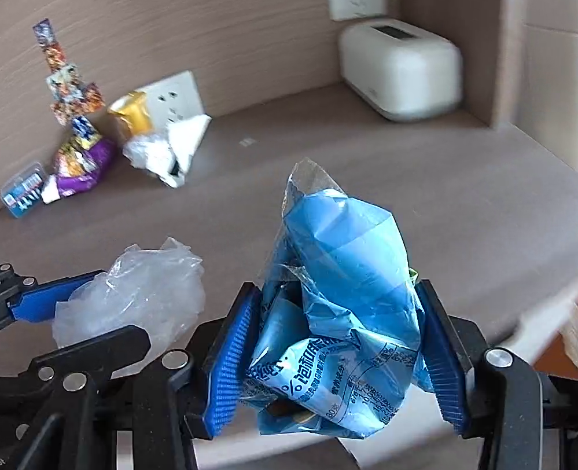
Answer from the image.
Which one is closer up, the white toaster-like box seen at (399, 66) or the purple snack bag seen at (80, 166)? the white toaster-like box
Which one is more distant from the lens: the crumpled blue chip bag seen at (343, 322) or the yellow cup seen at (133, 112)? the yellow cup
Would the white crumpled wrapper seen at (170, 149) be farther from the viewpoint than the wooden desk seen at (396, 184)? yep
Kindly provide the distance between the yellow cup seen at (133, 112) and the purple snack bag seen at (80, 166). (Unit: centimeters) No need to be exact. 12 centimeters
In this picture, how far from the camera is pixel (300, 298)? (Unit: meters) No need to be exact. 0.11 meters
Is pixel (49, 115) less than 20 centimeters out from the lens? nope
